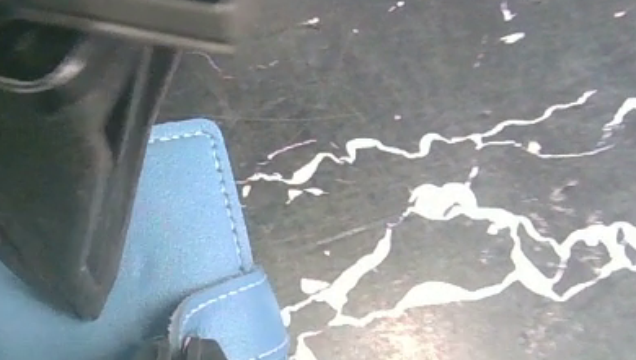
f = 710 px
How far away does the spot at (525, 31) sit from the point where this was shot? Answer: 24.9cm.
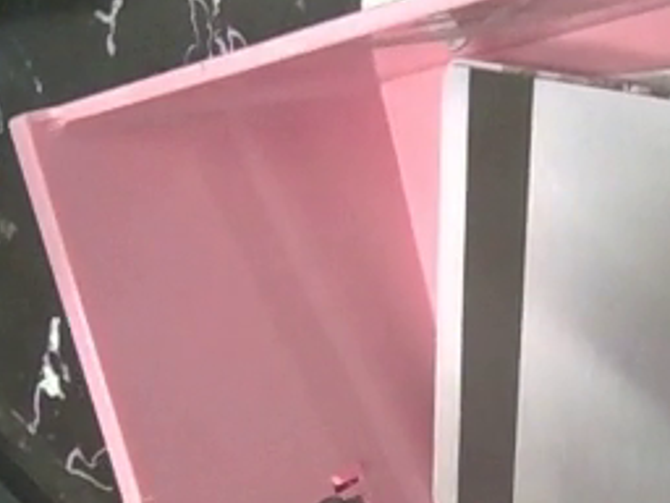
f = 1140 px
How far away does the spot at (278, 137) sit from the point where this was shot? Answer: 20.2cm.
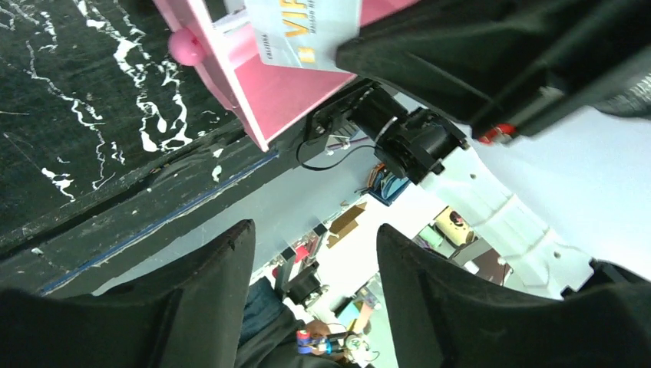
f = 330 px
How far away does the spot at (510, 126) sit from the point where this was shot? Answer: 16.1cm.
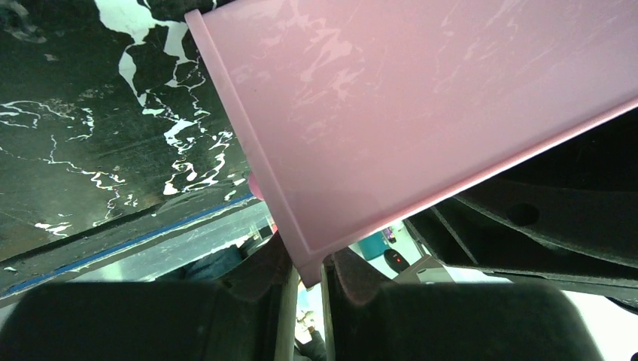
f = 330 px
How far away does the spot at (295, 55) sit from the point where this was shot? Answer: 8.2cm.
